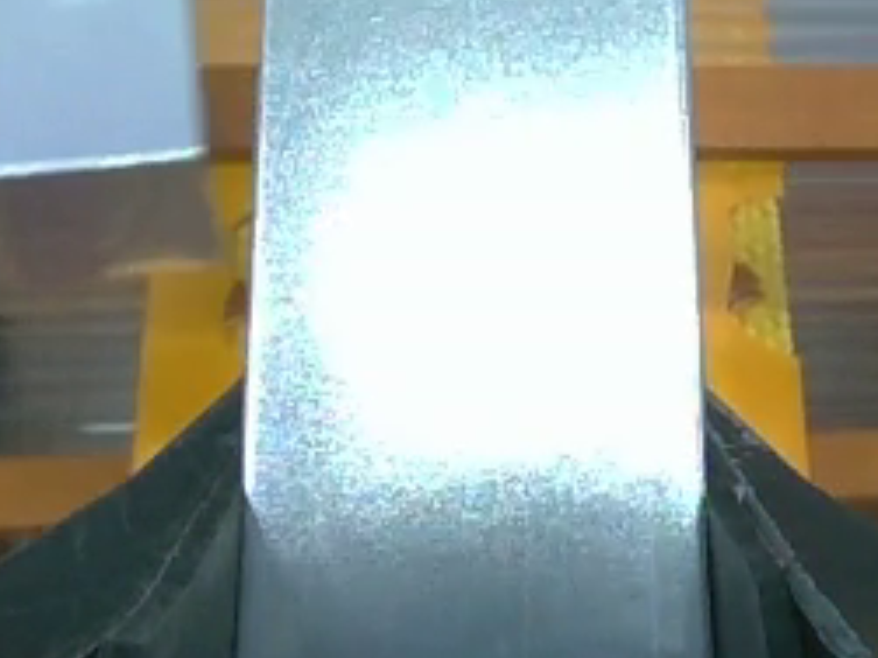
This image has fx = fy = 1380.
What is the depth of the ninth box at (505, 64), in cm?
12.1
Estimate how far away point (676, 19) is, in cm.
12.2
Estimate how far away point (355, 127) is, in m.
0.119
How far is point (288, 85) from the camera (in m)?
0.120
